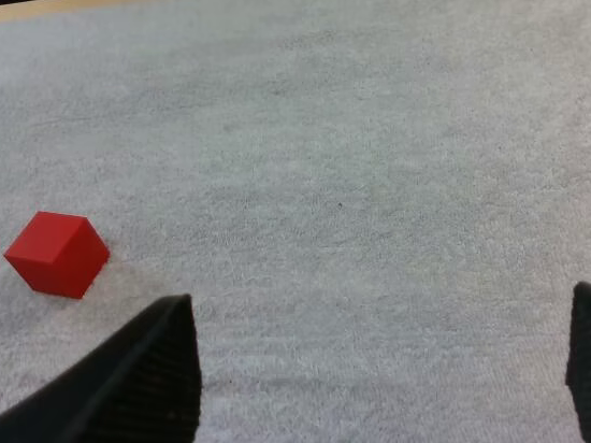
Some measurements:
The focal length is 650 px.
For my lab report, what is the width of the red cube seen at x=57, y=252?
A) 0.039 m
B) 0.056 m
B) 0.056 m
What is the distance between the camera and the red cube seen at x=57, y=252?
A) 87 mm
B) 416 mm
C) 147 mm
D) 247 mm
B) 416 mm
